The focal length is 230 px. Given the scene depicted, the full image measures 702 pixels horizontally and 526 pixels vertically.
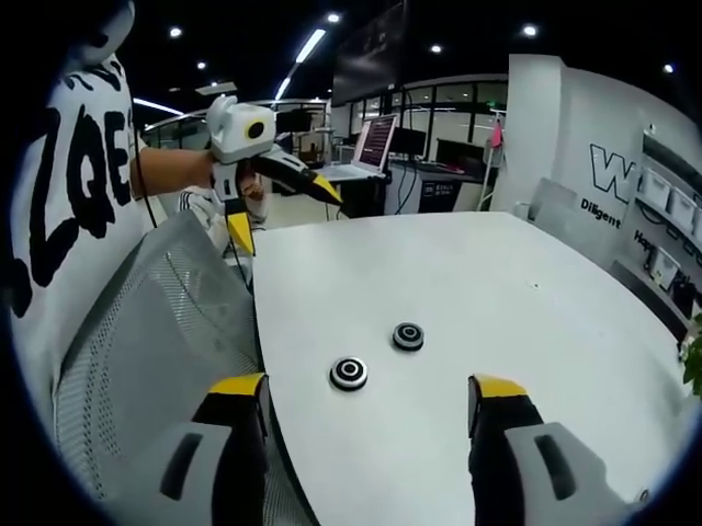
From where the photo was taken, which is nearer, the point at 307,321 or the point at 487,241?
the point at 307,321

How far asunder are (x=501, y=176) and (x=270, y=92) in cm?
474.9

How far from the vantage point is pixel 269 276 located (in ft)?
1.40

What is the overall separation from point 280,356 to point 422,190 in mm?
2058

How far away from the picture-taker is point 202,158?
23.0cm

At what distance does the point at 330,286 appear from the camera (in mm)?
415

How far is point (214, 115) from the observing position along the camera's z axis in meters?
0.18

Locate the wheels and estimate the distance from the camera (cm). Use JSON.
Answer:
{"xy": [349, 374], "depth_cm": 24.4}

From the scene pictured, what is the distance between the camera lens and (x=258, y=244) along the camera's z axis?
1.758ft

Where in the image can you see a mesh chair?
(155, 351)

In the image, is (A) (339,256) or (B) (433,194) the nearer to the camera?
(A) (339,256)

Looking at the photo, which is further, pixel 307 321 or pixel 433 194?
pixel 433 194

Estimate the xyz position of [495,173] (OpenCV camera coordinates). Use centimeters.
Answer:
(150.4, -108.1, 213.5)

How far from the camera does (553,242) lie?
0.75 metres

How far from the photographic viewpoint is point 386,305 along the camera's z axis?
379 millimetres

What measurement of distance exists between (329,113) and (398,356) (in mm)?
5364

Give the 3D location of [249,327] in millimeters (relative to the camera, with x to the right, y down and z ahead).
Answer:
(-173, 89, 324)

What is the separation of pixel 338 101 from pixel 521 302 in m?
1.04

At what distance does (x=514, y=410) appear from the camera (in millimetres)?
63
